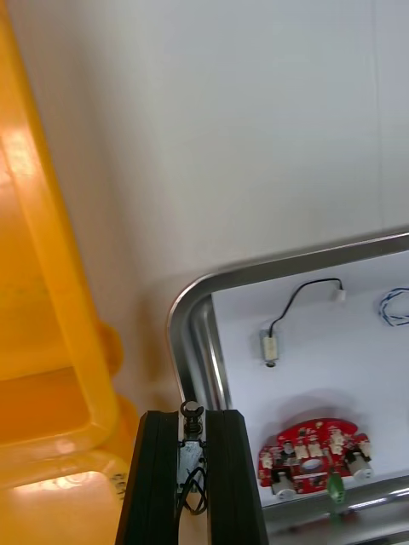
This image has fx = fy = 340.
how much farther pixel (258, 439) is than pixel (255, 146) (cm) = 5.3
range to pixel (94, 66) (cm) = 20.0
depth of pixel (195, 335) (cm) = 23.1
